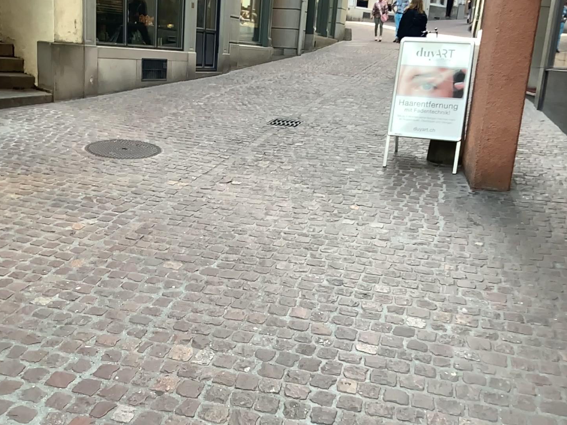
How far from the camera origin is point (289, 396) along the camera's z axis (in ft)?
7.91

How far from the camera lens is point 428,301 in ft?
10.6

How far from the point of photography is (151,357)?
2596mm

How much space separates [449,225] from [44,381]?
9.33 ft

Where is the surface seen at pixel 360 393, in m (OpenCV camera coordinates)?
(0.30, 0.70, 2.46)

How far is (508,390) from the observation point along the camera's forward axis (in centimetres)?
253

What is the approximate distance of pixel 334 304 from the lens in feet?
10.3

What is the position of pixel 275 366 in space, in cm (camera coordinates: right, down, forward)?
(-3, 63, 259)

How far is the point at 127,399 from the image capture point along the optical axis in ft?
7.63

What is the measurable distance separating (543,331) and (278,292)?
1254 millimetres

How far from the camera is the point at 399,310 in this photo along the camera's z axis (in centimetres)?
312

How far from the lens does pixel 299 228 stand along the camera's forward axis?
13.5ft

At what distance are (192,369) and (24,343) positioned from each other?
76 cm

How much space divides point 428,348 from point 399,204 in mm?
2019

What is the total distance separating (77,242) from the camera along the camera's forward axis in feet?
12.2

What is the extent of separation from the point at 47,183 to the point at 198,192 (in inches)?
46.2

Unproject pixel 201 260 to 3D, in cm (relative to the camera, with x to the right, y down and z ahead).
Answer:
(-47, 27, 357)
